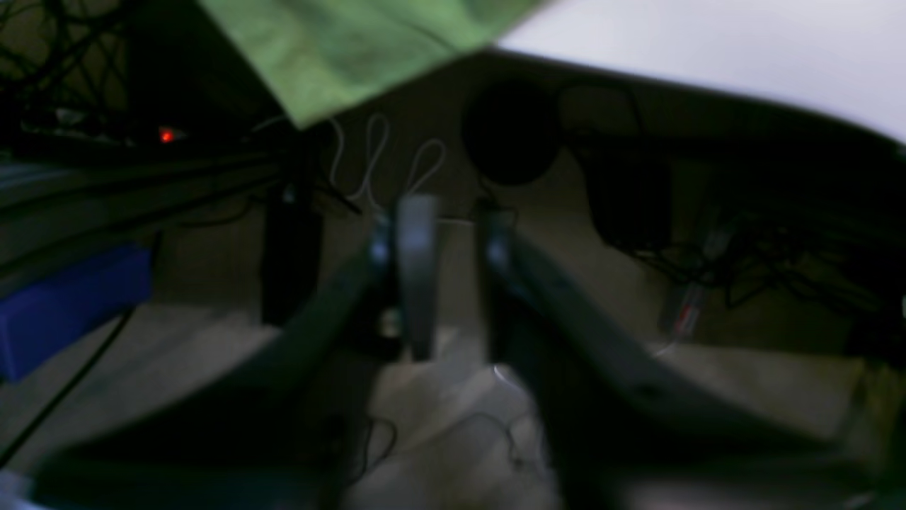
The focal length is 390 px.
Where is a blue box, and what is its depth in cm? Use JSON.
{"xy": [64, 305], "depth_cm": 22.5}
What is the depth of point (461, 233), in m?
0.915
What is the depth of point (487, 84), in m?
0.805
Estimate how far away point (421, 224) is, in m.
0.093
